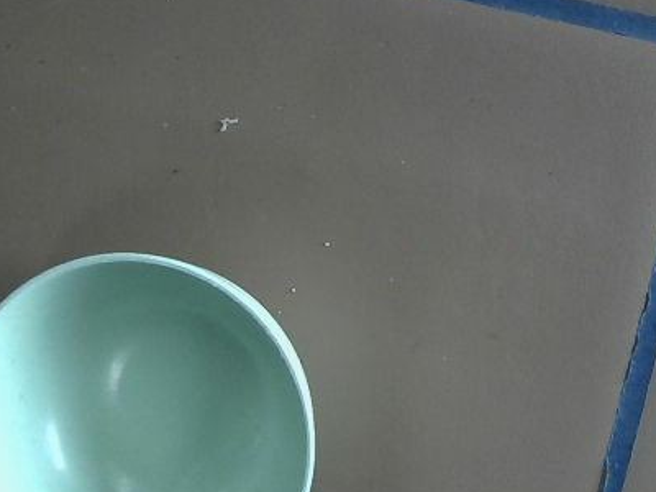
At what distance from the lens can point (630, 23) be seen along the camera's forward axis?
293mm

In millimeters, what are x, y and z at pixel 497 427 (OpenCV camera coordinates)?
(72, 76, 320)

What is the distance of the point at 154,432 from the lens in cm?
33.5

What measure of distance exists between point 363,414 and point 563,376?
8.6cm

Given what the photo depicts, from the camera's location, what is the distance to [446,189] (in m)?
0.31

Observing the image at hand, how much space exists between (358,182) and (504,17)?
0.09 metres

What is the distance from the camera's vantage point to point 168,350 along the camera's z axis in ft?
1.09

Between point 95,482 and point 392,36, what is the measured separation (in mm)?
222

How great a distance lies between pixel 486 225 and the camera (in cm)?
31.2

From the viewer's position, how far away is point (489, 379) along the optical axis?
0.32 meters

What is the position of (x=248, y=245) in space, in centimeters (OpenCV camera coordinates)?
(-3.4, -0.1, 33.1)

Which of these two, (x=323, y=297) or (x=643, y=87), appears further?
(x=323, y=297)

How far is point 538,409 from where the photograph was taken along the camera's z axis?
0.32 metres

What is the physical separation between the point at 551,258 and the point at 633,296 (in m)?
0.04

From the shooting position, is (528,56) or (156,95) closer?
(528,56)

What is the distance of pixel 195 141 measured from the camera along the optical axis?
0.33 metres

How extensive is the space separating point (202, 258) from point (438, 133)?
11.5 centimetres

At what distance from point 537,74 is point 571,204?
2.18 inches

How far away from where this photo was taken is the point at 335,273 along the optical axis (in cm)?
32.5

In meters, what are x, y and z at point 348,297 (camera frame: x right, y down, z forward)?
(0.009, 0.022, 0.326)
